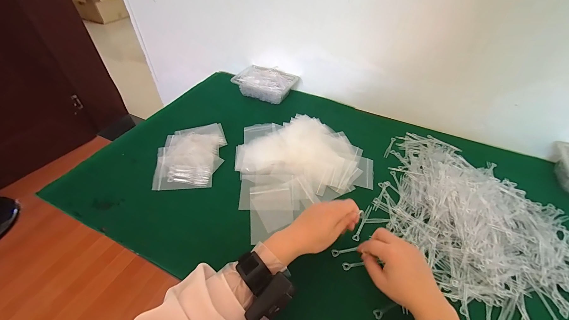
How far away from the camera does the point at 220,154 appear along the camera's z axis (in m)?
0.580

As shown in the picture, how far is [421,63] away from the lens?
633mm

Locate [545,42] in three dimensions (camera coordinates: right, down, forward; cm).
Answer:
(55.1, -24.8, 52.1)

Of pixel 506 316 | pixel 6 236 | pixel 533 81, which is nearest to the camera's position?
pixel 506 316

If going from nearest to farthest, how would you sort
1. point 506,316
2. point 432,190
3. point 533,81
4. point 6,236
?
1. point 506,316
2. point 432,190
3. point 533,81
4. point 6,236

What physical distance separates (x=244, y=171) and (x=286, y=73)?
1.274ft

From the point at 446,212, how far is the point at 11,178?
7.250ft

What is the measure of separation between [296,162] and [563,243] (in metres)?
0.504

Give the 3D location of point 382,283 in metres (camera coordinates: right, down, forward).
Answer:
(0.139, 0.176, 0.350)

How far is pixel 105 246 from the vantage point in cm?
124.2

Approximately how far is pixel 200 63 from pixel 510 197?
43.59 inches

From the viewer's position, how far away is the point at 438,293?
12.71 inches

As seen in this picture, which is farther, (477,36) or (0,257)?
(0,257)

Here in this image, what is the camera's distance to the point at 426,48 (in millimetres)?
621

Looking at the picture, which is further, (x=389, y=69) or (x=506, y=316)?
(x=389, y=69)

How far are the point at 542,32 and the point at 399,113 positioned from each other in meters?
0.309

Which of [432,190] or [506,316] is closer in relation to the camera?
[506,316]

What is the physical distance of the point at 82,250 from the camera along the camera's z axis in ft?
3.962

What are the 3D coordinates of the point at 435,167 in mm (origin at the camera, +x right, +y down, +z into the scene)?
(333, 16, 545)

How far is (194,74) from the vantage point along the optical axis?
1.079m

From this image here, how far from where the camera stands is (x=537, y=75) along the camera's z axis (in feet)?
1.781

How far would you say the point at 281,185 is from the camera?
516mm

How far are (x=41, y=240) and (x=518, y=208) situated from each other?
6.038 feet
